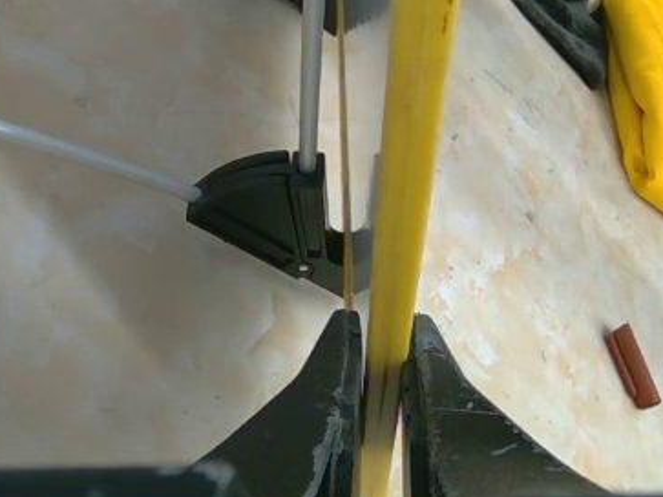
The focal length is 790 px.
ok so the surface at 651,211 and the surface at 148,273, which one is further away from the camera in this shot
the surface at 651,211
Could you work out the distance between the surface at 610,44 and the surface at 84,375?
512 mm
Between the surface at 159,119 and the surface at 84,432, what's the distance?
111 mm
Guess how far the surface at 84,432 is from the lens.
195 mm
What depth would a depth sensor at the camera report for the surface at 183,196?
252 mm
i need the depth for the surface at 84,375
202 mm
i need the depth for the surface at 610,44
590 mm
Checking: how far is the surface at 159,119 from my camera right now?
264 mm
